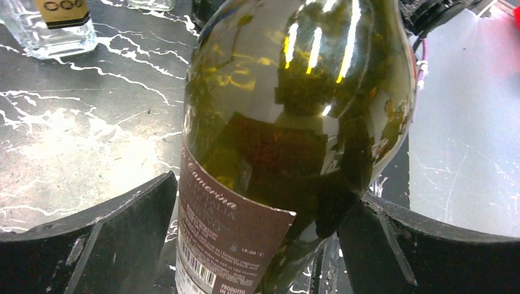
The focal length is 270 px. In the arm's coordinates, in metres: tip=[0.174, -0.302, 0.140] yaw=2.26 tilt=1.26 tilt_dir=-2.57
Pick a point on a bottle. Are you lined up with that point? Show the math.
Bottle: at (300, 99)
Spot straight below the gripper: (250, 181)
Offset right in the picture ≈ -0.018 m (measured in the arm's xy plane; from this camera angle, the point appears right of the landing spot)
Offset up in the picture ≈ -0.005 m (measured in the arm's xy plane; from this camera angle, the point appears above the landing spot)
Picture right, in the arm's axes = (cos(yaw), sin(yaw)) = (cos(2.26), sin(2.26)) = (-0.636, 0.772)
Picture up, in the arm's axes = (-sin(yaw), cos(yaw)) = (-0.772, -0.636)
Move = offset right × picture right + offset up × picture up = -0.018 × (-0.636, 0.772) + (-0.005) × (-0.772, -0.636) = (0.015, -0.011) m
Target = tip + move = (0.174, -0.302) + (0.015, -0.011) = (0.189, -0.313) m
Length of the move = √(0.015² + (-0.011)²) = 0.019 m
Lined up (within 0.02 m)? 0.019 < 0.02, so yes
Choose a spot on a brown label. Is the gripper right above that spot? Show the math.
Brown label: at (71, 18)
Spot straight below the gripper: (250, 181)
Offset right in the picture ≈ -0.138 m
Offset up in the picture ≈ 0.149 m
Picture right, in the arm's axes = (cos(yaw), sin(yaw)) = (cos(2.26), sin(2.26)) = (-0.636, 0.772)
Picture up, in the arm's axes = (-sin(yaw), cos(yaw)) = (-0.772, -0.636)
Move = offset right × picture right + offset up × picture up = -0.138 × (-0.636, 0.772) + 0.149 × (-0.772, -0.636) = (-0.027, -0.201) m
Target = tip + move = (0.174, -0.302) + (-0.027, -0.201) = (0.147, -0.503) m
Length of the move = √((-0.027)² + (-0.201)²) = 0.203 m
Lined up (within 0.02 m)? 0.203 ≥ 0.02, so no
